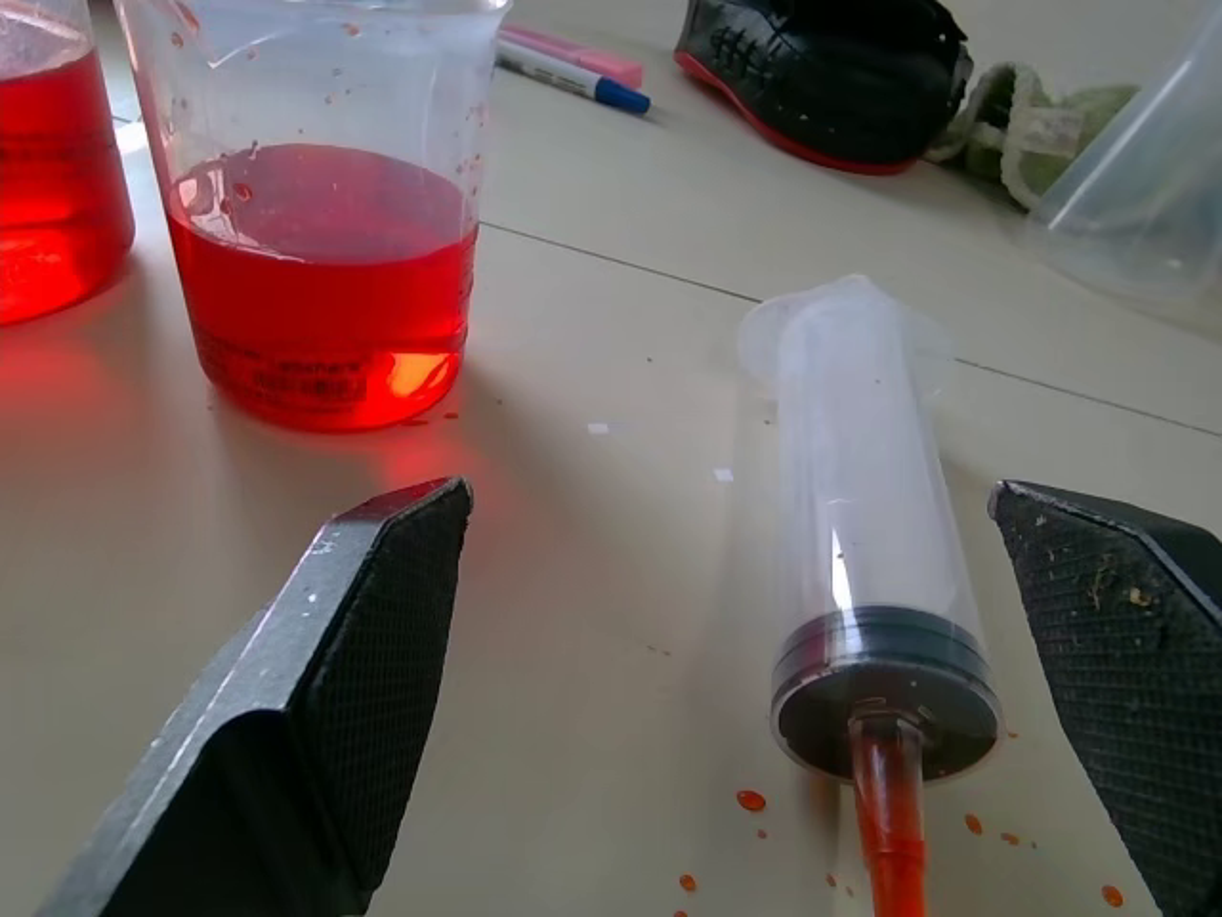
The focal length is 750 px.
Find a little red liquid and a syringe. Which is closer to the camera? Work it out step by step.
Little red liquid: pixel (325, 256), depth ≈ 15.7 cm
Syringe: pixel (884, 702), depth ≈ 11.9 cm
Depths: 11.9 < 15.7
Closer: syringe
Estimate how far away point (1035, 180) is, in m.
0.383
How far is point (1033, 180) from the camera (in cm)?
38.3
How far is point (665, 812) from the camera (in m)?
0.121
